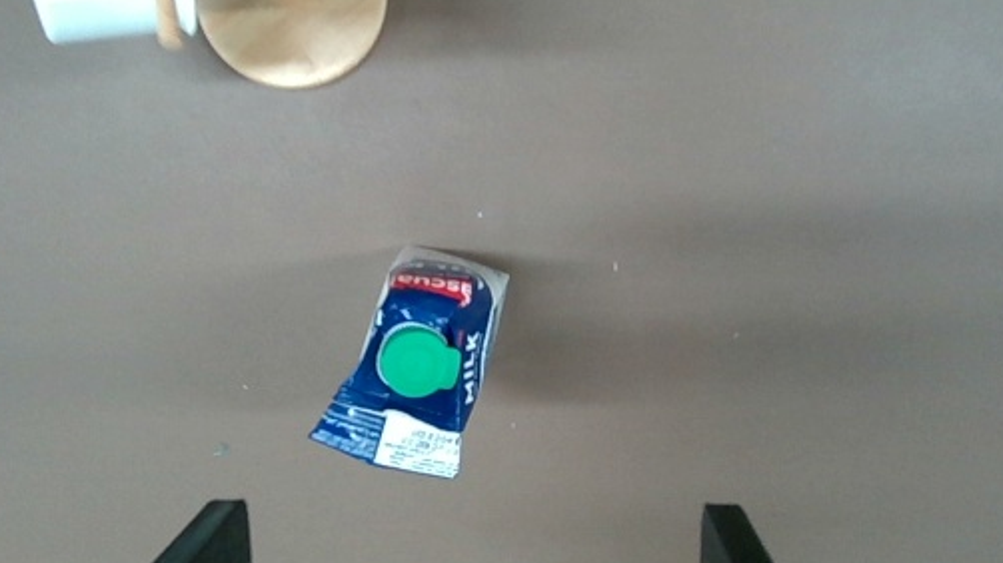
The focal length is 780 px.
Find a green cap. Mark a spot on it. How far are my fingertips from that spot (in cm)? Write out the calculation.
Where the fingertips would meet: at (475, 550), depth ≈ 16.4 cm
Green cap: at (418, 364), depth ≈ 34.6 cm
Forward = object depth − fingertip depth = 34.6 − 16.4 = 18.2 cm
Right of the fingertips ≈ -3.7 cm
Down from the fingertips ≈ -1.5 cm
Total distance = √(forward² + right² + down²) = √(18.2² + (-3.7)² + (-1.5)²) = 18.6 cm
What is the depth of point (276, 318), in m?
0.543
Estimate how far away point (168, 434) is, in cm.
55.5
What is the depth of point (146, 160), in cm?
52.5
